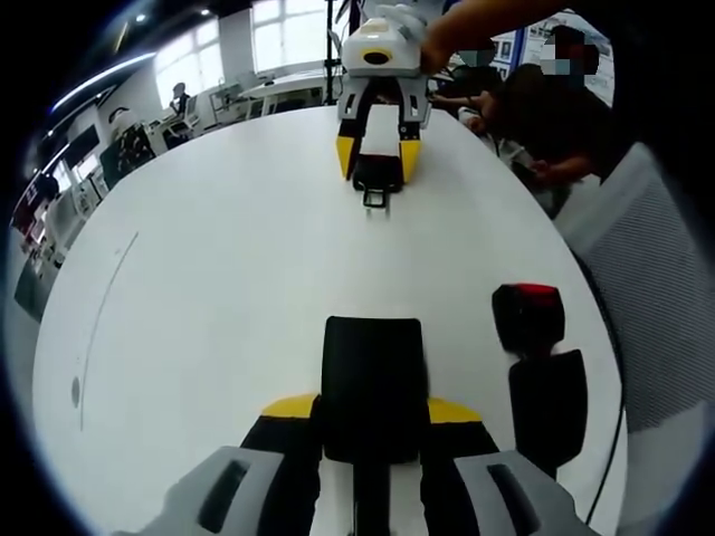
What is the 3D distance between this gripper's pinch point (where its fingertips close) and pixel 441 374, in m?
0.045

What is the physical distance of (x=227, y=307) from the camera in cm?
15.6

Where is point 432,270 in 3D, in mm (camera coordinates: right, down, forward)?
(50, -10, 175)

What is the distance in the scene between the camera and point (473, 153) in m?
0.305

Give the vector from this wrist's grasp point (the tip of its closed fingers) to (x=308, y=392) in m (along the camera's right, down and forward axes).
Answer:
(-0.038, 0.005, 0.010)

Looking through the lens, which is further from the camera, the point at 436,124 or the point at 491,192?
the point at 436,124

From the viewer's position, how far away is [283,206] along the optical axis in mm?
220

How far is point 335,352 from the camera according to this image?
0.106m

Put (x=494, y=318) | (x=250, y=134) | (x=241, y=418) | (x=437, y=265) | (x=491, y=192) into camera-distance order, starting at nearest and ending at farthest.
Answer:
1. (x=241, y=418)
2. (x=494, y=318)
3. (x=437, y=265)
4. (x=491, y=192)
5. (x=250, y=134)

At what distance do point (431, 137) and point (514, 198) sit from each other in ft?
0.595

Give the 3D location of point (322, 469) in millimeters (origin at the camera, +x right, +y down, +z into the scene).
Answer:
(-25, 103, 100)

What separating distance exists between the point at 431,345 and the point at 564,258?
0.188 metres

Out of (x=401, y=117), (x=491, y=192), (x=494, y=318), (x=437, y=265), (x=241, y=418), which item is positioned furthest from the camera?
(x=491, y=192)

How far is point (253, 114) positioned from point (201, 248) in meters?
2.305

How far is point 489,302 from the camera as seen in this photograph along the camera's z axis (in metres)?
0.159

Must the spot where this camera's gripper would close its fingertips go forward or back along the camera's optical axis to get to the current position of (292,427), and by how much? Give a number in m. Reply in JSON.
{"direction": "back", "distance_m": 0.041}

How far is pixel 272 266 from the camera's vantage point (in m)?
0.177

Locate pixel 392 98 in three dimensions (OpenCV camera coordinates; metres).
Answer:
(0.032, -0.236, 0.231)

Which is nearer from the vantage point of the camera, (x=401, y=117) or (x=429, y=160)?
(x=401, y=117)

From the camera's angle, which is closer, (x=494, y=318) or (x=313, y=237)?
(x=494, y=318)

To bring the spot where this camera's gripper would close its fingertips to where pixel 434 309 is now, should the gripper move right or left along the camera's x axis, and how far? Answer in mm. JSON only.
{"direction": "right", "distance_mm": 42}

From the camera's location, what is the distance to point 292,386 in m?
0.127

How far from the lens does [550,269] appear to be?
0.583 ft

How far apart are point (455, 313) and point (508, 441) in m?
0.098

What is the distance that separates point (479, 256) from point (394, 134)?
27.3 centimetres

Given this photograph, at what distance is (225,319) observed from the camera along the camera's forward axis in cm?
15.0

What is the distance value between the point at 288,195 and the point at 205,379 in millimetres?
193
